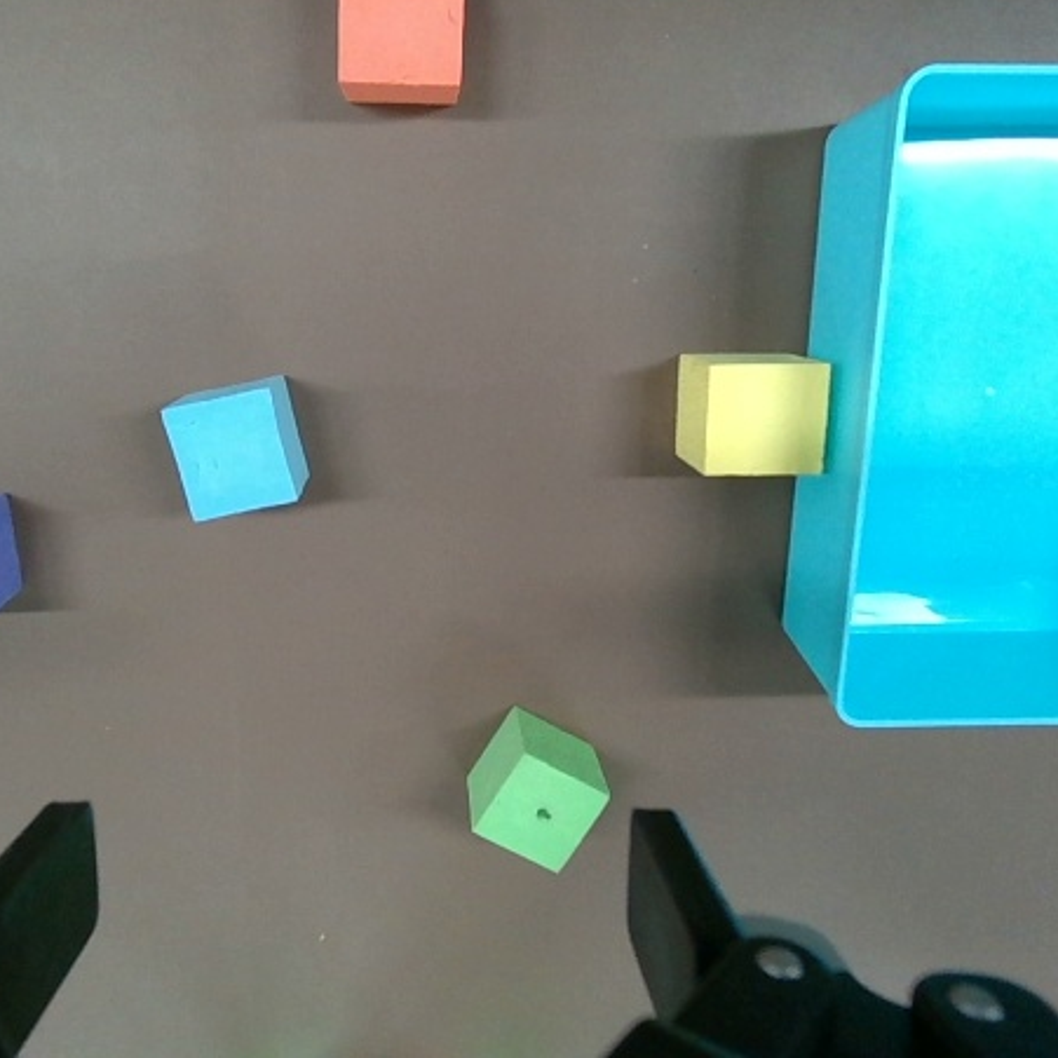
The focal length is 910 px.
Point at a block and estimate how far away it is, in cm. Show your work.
Location: (536, 787)
Edge pixels: (504, 847), (569, 733)
Apparent span = √((569 - 504)² + (847 - 733)²) = 131 px
Physical span ≈ 8.1 cm
Depth = focal length × physical span / apparent span = 910 × 8.1 / 131 = 56.3 cm
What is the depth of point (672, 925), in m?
0.120
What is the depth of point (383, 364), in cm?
52.8
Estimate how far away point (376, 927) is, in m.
0.622
